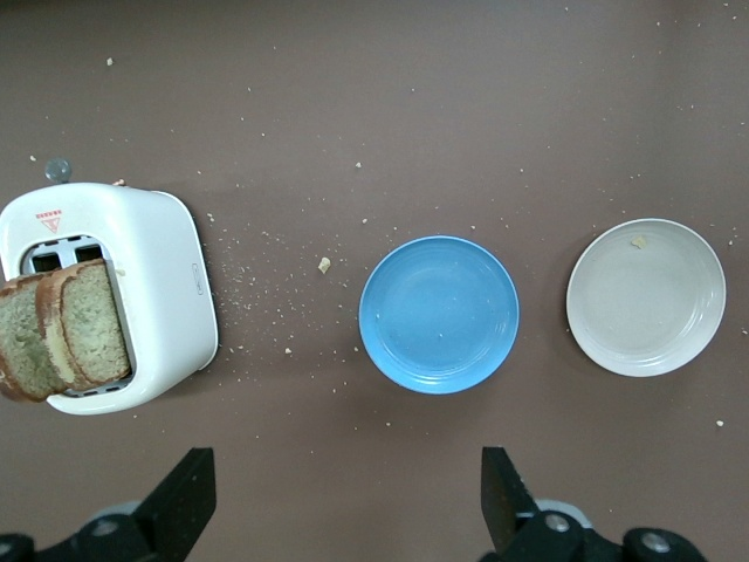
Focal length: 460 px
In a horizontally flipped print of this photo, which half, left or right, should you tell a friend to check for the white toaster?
Right
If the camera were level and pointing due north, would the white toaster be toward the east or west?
West
